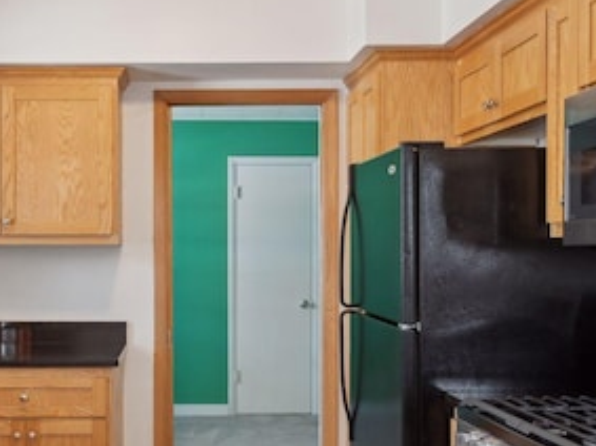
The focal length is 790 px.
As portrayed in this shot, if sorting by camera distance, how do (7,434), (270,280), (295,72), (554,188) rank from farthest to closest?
(270,280)
(295,72)
(7,434)
(554,188)

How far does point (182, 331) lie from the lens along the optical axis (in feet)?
19.9

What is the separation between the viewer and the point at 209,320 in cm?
611

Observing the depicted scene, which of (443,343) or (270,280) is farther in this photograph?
(270,280)

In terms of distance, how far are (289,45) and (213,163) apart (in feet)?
9.00

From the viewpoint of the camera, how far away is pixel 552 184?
2390 mm

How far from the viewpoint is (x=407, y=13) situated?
3.23 m

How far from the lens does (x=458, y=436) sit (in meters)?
2.25

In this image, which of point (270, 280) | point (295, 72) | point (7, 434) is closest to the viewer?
point (7, 434)

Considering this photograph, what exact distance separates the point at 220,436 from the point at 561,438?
4.07 meters

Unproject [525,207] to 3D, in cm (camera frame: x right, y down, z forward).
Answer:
(67, -4, 247)

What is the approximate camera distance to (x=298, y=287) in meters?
6.18

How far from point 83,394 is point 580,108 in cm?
204

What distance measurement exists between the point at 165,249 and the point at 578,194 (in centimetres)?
210

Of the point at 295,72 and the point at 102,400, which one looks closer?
the point at 102,400

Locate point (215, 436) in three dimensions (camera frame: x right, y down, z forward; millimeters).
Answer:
(-588, 1523, 5545)

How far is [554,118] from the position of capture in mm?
2454

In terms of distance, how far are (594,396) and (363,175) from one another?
1.07 m

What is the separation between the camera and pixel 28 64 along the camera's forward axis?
10.8 feet

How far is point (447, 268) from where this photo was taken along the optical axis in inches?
95.7

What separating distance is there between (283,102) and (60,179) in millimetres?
1172

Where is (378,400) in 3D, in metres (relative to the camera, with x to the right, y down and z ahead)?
(0.26, 0.60, 2.71)
